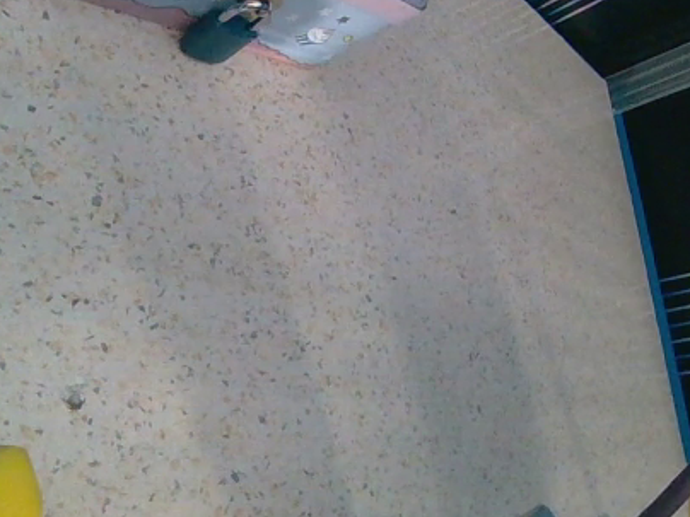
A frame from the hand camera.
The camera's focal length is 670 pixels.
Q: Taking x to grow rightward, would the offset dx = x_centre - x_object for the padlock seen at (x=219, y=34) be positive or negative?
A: Positive
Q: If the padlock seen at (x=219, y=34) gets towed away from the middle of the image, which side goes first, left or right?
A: Left
